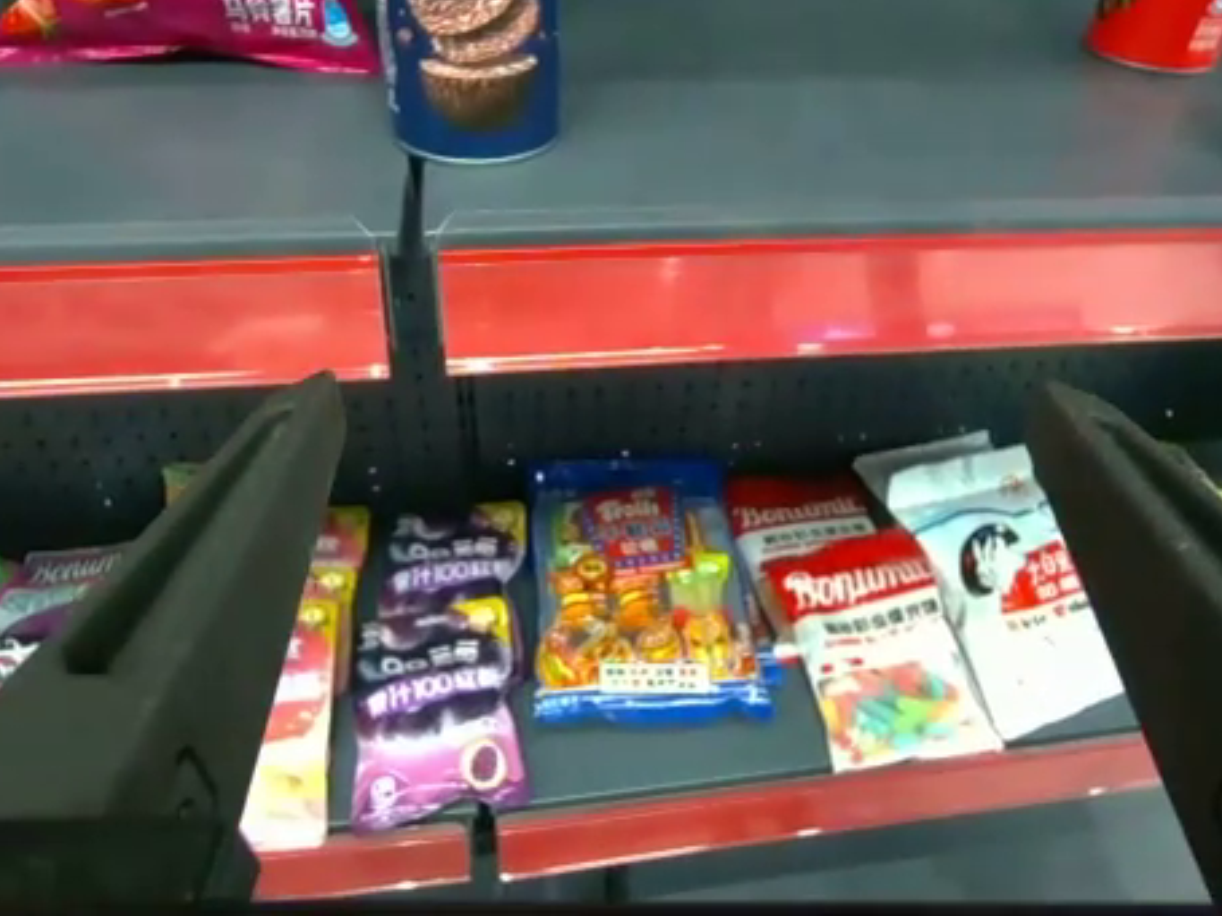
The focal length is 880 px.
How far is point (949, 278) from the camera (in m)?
0.301
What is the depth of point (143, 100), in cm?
35.9
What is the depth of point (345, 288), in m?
0.276
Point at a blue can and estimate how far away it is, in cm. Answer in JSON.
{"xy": [468, 17], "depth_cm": 29.1}
